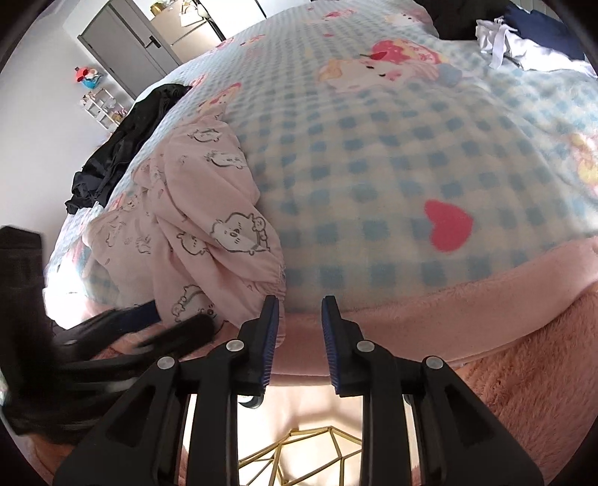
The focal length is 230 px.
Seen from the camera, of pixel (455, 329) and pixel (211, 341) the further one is pixel (211, 341).
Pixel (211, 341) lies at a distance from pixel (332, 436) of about 21.1 in.
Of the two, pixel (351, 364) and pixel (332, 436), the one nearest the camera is pixel (351, 364).
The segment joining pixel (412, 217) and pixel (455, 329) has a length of 2.9 in.
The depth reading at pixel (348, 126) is 7.2 in.
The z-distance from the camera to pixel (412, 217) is 5.1 in.
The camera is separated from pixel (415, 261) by 4.8 in.
